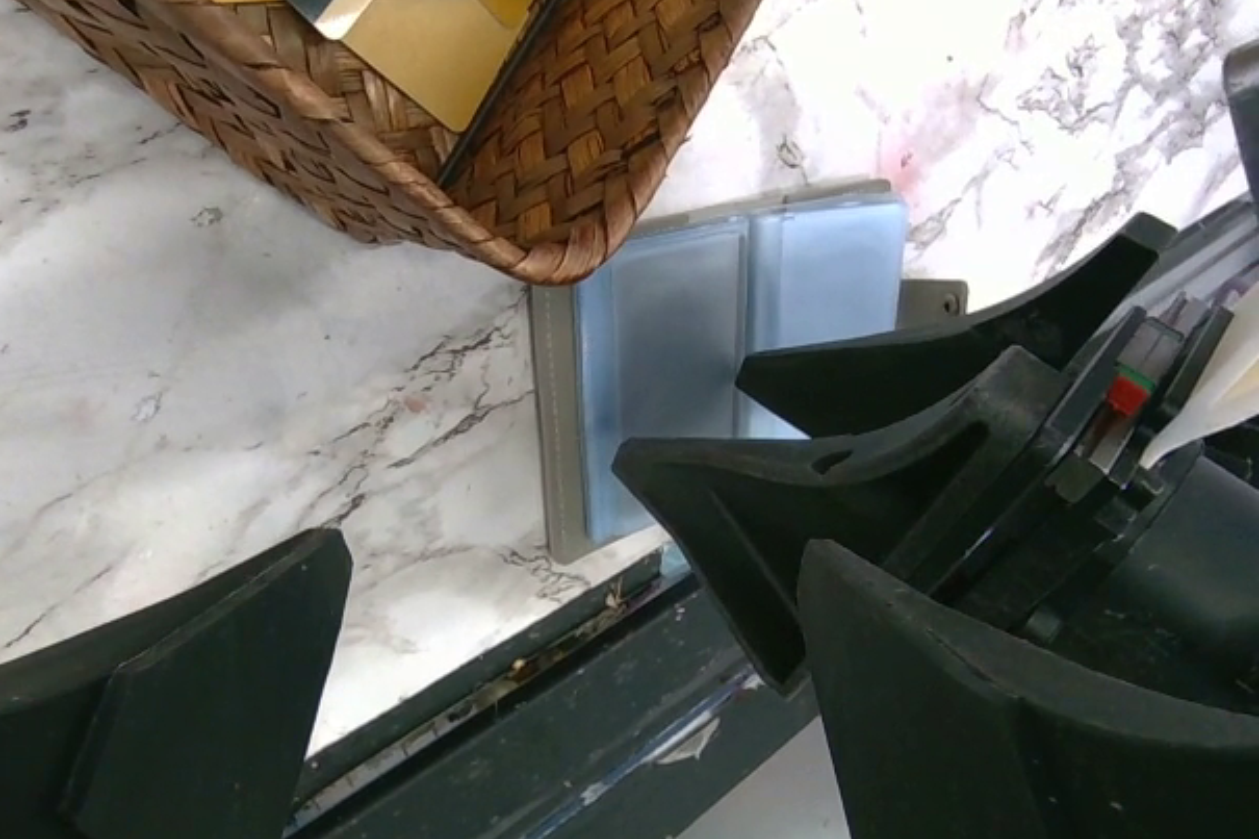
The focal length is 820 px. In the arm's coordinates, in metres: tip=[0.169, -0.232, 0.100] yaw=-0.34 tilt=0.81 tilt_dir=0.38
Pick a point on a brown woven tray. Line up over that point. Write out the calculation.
Brown woven tray: at (567, 157)
Spot straight below the gripper: (365, 434)
Gap right in the picture ≈ 0.026 m
Gap up in the picture ≈ 0.068 m
Picture right, in the arm's axes = (cos(yaw), sin(yaw)) = (cos(-0.34), sin(-0.34)) = (0.943, -0.333)
Picture up, in the arm's axes = (-sin(yaw), cos(yaw)) = (0.333, 0.943)
Move = gap right × picture right + gap up × picture up = 0.026 × (0.943, -0.333) + 0.068 × (0.333, 0.943) = (0.047, 0.055) m
Target = tip + move = (0.169, -0.232) + (0.047, 0.055) = (0.216, -0.177) m
Length of the move = √(0.047² + 0.055²) = 0.072 m
Lined up before moving (within 0.02 m)? 0.072 ≥ 0.02, so no
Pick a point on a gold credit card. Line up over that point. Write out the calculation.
Gold credit card: at (438, 46)
Spot straight below the gripper: (365, 434)
Gap right in the picture ≈ 0.024 m
Gap up in the picture ≈ 0.092 m
Picture right, in the arm's axes = (cos(yaw), sin(yaw)) = (cos(-0.34), sin(-0.34)) = (0.943, -0.333)
Picture up, in the arm's axes = (-sin(yaw), cos(yaw)) = (0.333, 0.943)
Move = gap right × picture right + gap up × picture up = 0.024 × (0.943, -0.333) + 0.092 × (0.333, 0.943) = (0.053, 0.079) m
Target = tip + move = (0.169, -0.232) + (0.053, 0.079) = (0.222, -0.153) m
Length of the move = √(0.053² + 0.079²) = 0.095 m
Lined up before moving (within 0.02 m)? 0.095 ≥ 0.02, so no
